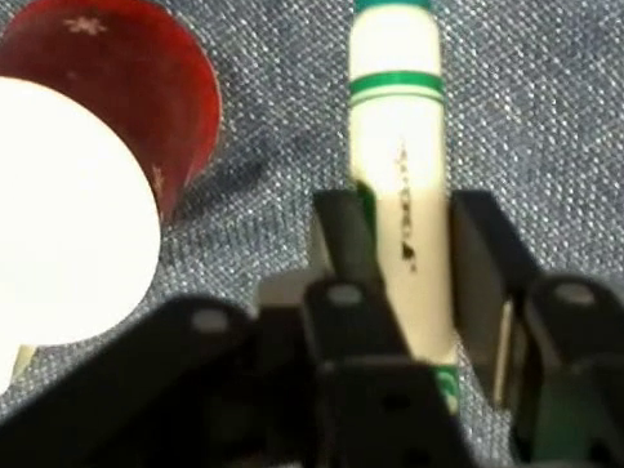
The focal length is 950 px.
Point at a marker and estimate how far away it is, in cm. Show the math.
Pixel: (396, 92)
Edge pixels: (349, 125), (443, 121)
Size in pixels = sqrt((443 - 349)**2 + (125 - 121)**2) = 94 px
Real size ~ 1.8 cm
Distance from the camera = focal length * real size / size in pixels = 950 * 1.8 / 94 = 18.2 cm
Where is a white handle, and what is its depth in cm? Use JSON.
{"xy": [0, 356], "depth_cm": 30.9}
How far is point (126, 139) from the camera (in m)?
0.270
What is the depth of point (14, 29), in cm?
32.1
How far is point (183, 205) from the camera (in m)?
0.377
